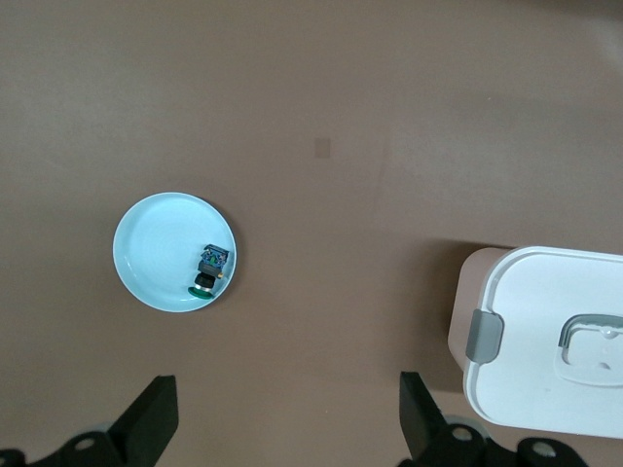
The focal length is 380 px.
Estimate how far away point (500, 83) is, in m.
0.561
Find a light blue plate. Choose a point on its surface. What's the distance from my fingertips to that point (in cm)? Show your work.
Where the fingertips would meet: pixel (290, 380), depth ≈ 16.4 cm
Light blue plate: pixel (163, 233), depth ≈ 57.7 cm
Forward = object depth − fingertip depth = 57.7 − 16.4 = 41.3 cm
Right of the fingertips ≈ -22.2 cm
Down from the fingertips ≈ -6.8 cm
Distance = √(forward² + right² + down²) = √(41.3² + (-22.2)² + (-6.8)²) = 47.4 cm
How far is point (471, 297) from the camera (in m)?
0.500
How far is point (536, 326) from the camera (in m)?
0.458
